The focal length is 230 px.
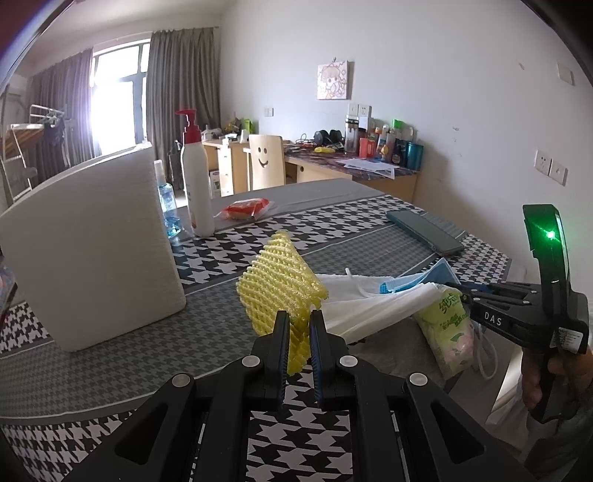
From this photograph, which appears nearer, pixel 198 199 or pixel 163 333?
pixel 163 333

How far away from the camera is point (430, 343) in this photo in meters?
0.15

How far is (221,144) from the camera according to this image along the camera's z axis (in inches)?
65.92

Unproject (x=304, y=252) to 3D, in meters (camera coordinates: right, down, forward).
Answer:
(0.009, -0.008, 0.304)

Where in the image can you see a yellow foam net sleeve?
(278, 275)

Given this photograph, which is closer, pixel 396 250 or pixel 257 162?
pixel 396 250

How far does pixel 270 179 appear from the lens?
1.15 metres

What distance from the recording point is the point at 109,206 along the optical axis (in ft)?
0.39

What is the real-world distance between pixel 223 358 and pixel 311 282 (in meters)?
0.10

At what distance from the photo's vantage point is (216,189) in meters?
2.28

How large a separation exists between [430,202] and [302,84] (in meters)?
1.34

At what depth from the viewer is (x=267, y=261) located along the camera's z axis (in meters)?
0.16

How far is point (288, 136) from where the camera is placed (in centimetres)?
180.8

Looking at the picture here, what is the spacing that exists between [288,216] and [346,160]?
2.359 ft

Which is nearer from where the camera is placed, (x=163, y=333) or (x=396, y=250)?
(x=163, y=333)

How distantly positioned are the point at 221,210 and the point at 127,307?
28.4 centimetres

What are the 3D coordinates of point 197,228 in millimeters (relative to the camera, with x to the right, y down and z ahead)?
(-150, -44, 319)

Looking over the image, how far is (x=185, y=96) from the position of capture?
2.46 m

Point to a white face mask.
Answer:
(371, 307)
